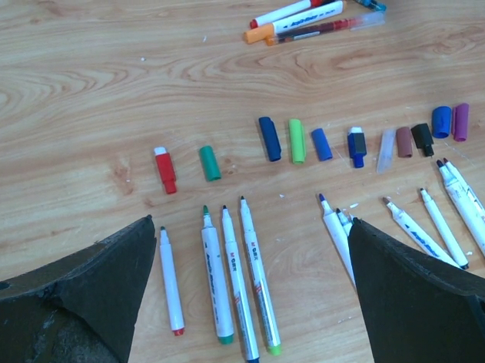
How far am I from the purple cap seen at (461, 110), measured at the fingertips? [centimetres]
31.4 cm
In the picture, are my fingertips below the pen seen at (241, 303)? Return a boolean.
false
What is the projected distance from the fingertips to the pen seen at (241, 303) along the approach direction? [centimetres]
1.5 cm
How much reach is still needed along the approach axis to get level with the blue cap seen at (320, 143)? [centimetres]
14.9 cm
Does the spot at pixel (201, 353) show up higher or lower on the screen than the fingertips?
lower
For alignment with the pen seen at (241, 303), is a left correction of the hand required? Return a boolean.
true
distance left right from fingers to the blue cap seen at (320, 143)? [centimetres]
6.2 cm right
